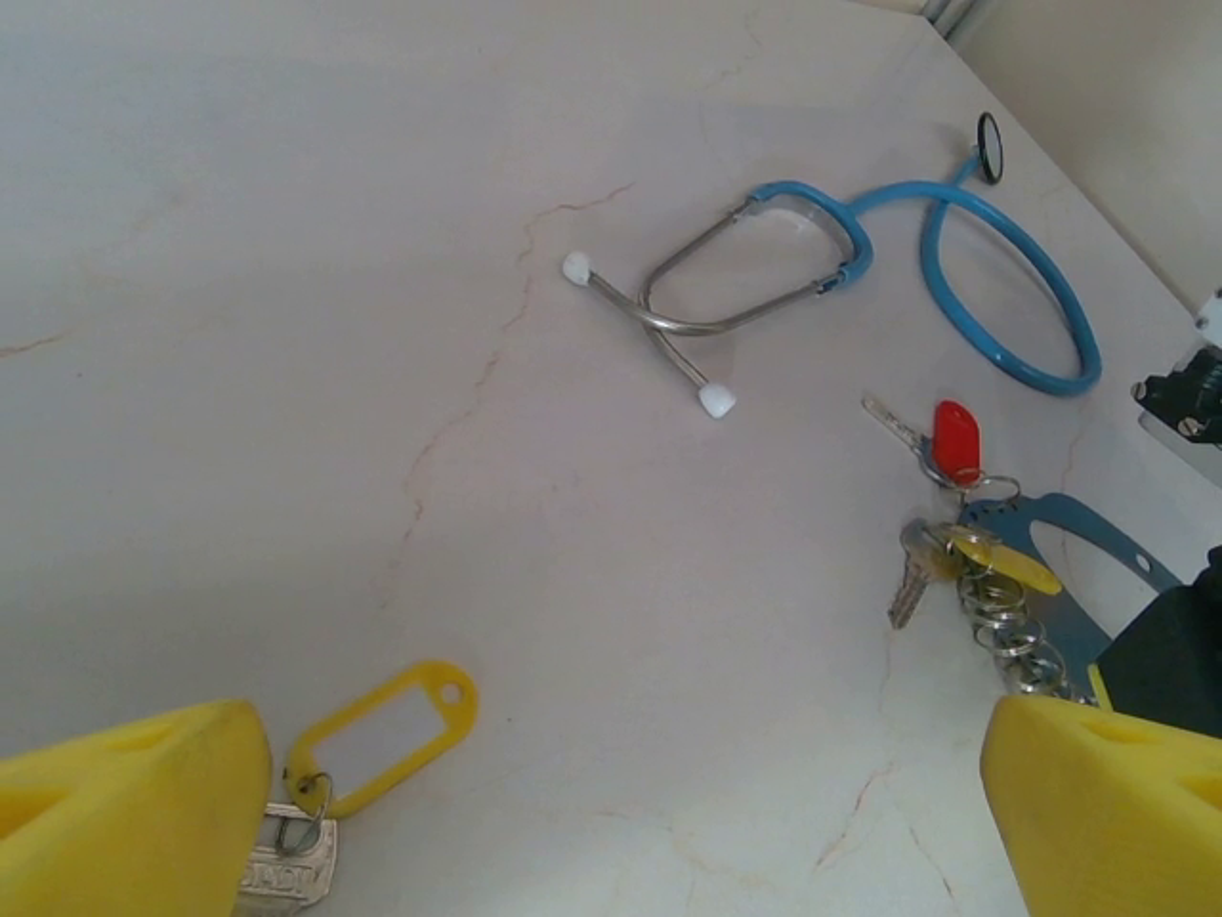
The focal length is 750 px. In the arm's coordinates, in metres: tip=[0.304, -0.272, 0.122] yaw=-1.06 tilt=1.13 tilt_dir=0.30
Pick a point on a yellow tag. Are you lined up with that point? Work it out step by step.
Yellow tag: pixel (413, 717)
Where the gripper would land if lowered straight down: (443, 863)
Offset right in the picture: about -0.012 m
Offset up in the picture: about 0.032 m
Picture right, in the arm's axes = (cos(yaw), sin(yaw)) = (cos(-1.06), sin(-1.06)) = (0.489, -0.872)
Picture up, in the arm's axes = (-sin(yaw), cos(yaw)) = (0.872, 0.489)
Move = offset right * picture right + offset up * picture up = -0.012 * (0.489, -0.872) + 0.032 * (0.872, 0.489) = (0.022, 0.026) m
Goal = tip + move = (0.304, -0.272) + (0.022, 0.026) = (0.326, -0.246) m
Distance to move = sqrt(0.022^2 + 0.026^2) = 0.034 m
Lined up (within 0.02 m)? 0.034 >= 0.02, so no
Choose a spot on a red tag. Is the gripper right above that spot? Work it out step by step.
Red tag: pixel (957, 430)
Where the gripper would land if lowered straight down: (443, 863)
Offset right in the picture: about 0.202 m
Offset up in the picture: about 0.178 m
Picture right, in the arm's axes = (cos(yaw), sin(yaw)) = (cos(-1.06), sin(-1.06)) = (0.489, -0.872)
Picture up, in the arm's axes = (-sin(yaw), cos(yaw)) = (0.872, 0.489)
Move = offset right * picture right + offset up * picture up = 0.202 * (0.489, -0.872) + 0.178 * (0.872, 0.489) = (0.254, -0.089) m
Goal = tip + move = (0.304, -0.272) + (0.254, -0.089) = (0.558, -0.361) m
Distance to move = sqrt(0.254^2 + (-0.089)^2) = 0.269 m
Lined up (within 0.02 m)? 0.269 >= 0.02, so no
